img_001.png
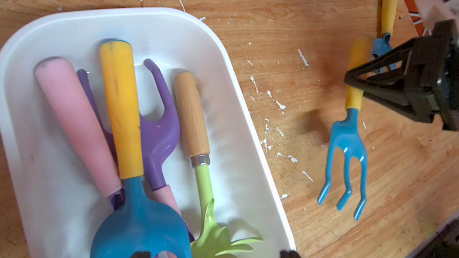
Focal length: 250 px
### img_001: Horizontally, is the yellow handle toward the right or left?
left

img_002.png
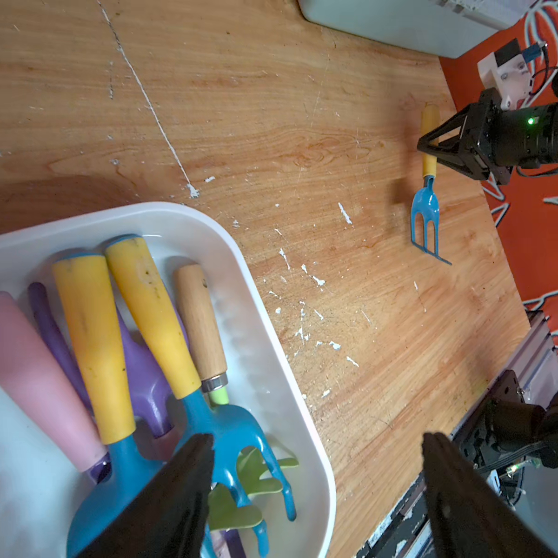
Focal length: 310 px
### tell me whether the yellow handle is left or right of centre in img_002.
left

